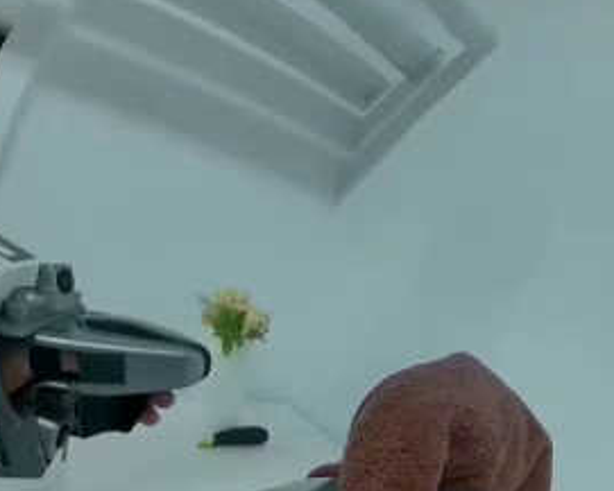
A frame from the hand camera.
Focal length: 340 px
the cloth seen at (415, 462) camera range: 77 mm.
point (506, 168) range from camera: 641 mm.
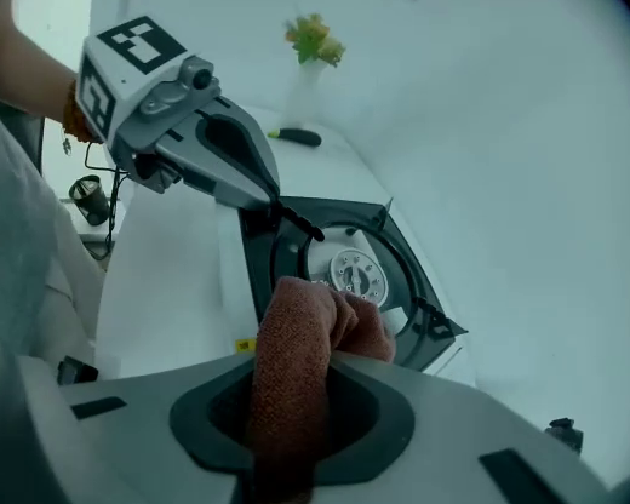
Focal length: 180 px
point (459, 284) camera range: 374 mm.
point (159, 268) range from camera: 173 mm.
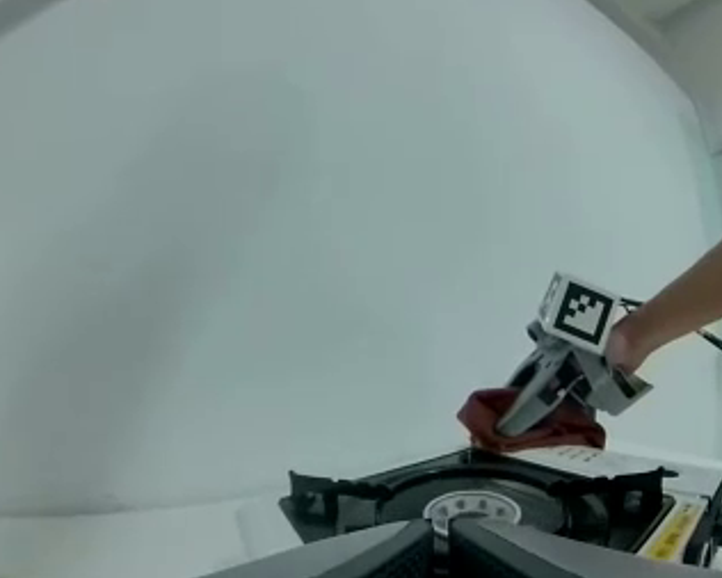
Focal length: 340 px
point (531, 567) camera range: 54 mm.
point (675, 416) range from camera: 802 mm.
